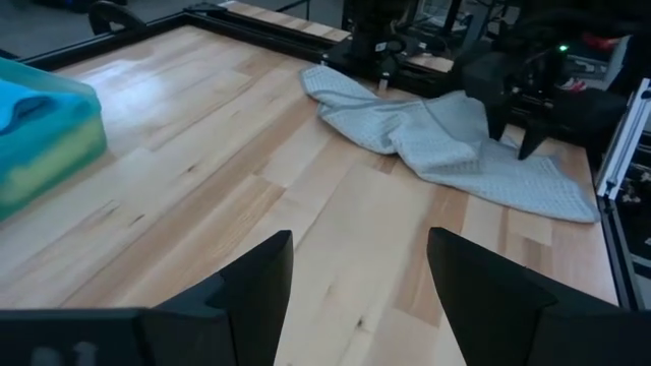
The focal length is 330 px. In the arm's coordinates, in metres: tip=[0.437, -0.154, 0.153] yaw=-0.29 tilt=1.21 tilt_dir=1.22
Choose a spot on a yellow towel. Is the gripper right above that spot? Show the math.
Yellow towel: at (51, 164)
Spot straight below the gripper: below the picture
Error right in the picture: about -0.251 m
Error up in the picture: about 0.171 m
Picture right, in the arm's axes = (cos(yaw), sin(yaw)) = (cos(-0.29), sin(-0.29)) = (0.958, -0.286)
Picture up, in the arm's axes = (-sin(yaw), cos(yaw)) = (0.286, 0.958)
Move = error right * picture right + error up * picture up = -0.251 * (0.958, -0.286) + 0.171 * (0.286, 0.958) = (-0.192, 0.236) m
Target = tip + move = (0.437, -0.154) + (-0.192, 0.236) = (0.245, 0.082) m
Distance to move = sqrt((-0.192)^2 + 0.236^2) = 0.304 m
Lined up (within 0.02 m)? 0.304 >= 0.02, so no
